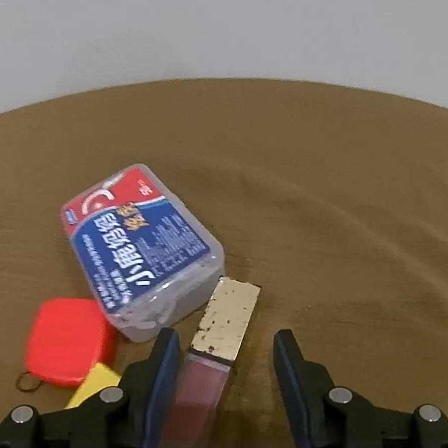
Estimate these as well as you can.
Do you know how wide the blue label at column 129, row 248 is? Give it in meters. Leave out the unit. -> 0.050
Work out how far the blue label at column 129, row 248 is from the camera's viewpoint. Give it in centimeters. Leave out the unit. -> 12.9
